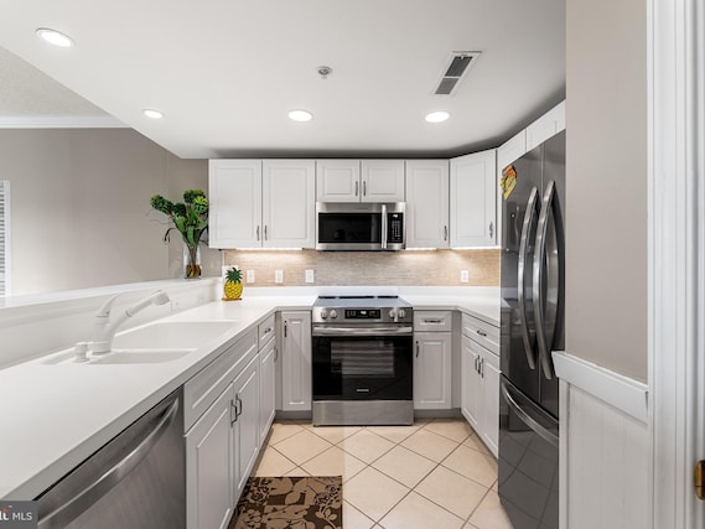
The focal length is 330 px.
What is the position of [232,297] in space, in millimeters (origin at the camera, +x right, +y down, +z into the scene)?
(-1095, 304, 2958)

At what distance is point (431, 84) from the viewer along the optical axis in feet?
6.10

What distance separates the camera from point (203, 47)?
1523mm

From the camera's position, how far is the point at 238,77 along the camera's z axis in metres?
1.77

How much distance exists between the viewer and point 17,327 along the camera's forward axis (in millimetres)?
1161

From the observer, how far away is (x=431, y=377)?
2.58m

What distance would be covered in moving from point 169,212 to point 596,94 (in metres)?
2.97

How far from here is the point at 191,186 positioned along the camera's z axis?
126 inches

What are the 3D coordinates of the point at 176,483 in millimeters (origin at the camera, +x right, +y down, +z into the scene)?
(-551, 685, 1015)

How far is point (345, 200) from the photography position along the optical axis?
2.92 metres

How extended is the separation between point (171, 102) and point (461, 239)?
2.39 metres

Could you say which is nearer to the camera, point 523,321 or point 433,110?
point 523,321

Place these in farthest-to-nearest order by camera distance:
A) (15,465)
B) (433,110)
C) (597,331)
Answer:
(433,110), (597,331), (15,465)

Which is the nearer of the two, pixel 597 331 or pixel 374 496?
pixel 597 331

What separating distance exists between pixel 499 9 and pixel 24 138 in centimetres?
427

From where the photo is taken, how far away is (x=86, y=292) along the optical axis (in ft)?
5.38

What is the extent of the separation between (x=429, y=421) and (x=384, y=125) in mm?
2309

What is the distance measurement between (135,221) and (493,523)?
3679 mm

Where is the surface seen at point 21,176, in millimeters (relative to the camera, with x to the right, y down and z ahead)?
(-3277, -871, 3192)

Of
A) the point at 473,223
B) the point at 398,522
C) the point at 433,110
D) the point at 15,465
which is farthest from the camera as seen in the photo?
the point at 473,223

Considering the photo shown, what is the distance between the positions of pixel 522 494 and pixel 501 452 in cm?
26

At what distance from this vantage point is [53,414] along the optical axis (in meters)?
0.72
